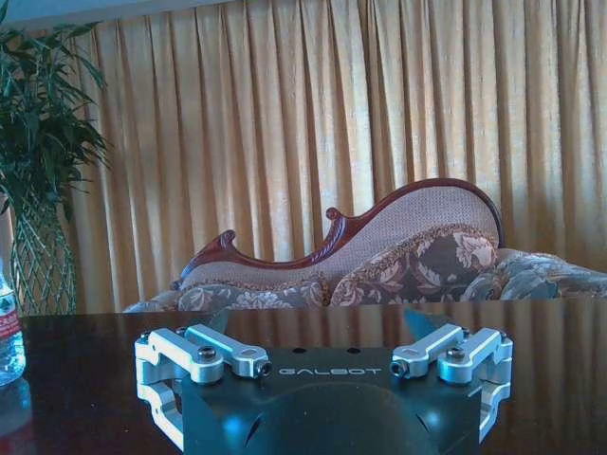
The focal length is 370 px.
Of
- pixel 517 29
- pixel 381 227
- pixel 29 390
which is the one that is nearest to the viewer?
pixel 29 390

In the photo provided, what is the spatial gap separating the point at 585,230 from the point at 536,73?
1.009 meters

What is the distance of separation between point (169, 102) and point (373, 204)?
153.4 centimetres

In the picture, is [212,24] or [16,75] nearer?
[16,75]

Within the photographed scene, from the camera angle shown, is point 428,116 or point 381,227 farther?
point 428,116

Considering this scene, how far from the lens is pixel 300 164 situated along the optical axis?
2.431 m

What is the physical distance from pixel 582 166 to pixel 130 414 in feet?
8.894

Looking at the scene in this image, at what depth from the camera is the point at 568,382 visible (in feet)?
1.317

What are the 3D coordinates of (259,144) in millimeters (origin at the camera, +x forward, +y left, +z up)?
(2458, 263, 568)

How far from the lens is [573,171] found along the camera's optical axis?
7.368 feet

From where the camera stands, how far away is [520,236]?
2311 millimetres

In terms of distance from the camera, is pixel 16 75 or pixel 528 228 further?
pixel 528 228

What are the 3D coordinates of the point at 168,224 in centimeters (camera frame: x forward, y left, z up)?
(260.1, 91.7, 4.3)

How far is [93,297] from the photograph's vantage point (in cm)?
271.0

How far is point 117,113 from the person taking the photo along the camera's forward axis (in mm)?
2572

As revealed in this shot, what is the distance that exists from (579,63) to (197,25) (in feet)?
7.835

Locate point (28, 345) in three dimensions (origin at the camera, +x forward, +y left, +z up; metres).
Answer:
(0.629, 0.462, -0.197)

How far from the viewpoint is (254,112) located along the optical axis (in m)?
2.447

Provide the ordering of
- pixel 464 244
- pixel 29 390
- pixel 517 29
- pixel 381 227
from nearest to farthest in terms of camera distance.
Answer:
1. pixel 29 390
2. pixel 464 244
3. pixel 381 227
4. pixel 517 29

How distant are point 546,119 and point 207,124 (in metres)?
2.143

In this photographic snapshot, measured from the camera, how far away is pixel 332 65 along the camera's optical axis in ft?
7.710

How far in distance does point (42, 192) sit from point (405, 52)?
7.402 feet

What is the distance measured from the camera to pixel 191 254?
102.00 inches
